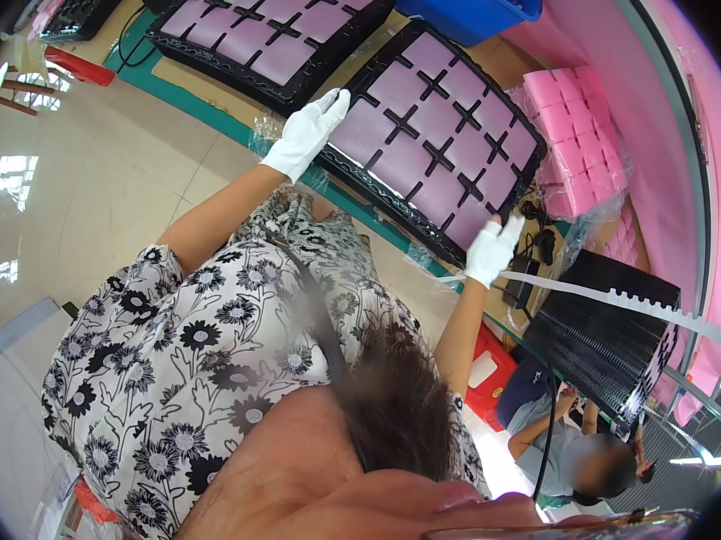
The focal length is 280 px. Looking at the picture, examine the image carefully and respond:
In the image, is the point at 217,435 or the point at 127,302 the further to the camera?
the point at 127,302

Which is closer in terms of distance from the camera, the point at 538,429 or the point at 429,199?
the point at 429,199

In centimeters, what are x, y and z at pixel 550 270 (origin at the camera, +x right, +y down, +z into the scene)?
(57.6, 0.0, 69.4)

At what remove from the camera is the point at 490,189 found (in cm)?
46.4

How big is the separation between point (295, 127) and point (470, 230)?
1.122 ft

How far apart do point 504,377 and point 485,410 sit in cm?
20.9

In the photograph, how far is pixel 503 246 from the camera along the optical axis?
0.405m

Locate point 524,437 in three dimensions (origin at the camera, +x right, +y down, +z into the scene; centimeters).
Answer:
(70.2, 70.2, 85.6)

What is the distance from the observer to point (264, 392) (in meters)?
0.130

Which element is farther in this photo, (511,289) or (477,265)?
(511,289)

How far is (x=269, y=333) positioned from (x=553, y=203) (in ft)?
2.326

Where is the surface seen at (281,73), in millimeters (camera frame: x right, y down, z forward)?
(-125, -321, 353)

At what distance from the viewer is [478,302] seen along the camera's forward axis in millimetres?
406

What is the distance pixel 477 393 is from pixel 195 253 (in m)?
1.462

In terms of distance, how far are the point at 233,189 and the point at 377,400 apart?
0.921 feet

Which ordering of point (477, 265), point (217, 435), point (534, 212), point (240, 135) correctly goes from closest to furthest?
point (217, 435)
point (477, 265)
point (240, 135)
point (534, 212)

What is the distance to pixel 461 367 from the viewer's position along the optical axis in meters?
0.384

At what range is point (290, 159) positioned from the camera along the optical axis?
0.315 meters

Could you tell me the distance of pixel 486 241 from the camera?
15.81 inches

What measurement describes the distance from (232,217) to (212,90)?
34.8 cm

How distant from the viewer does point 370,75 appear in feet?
1.193

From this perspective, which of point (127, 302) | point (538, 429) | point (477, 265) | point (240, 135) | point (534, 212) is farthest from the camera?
point (538, 429)

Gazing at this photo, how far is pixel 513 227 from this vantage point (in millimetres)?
423
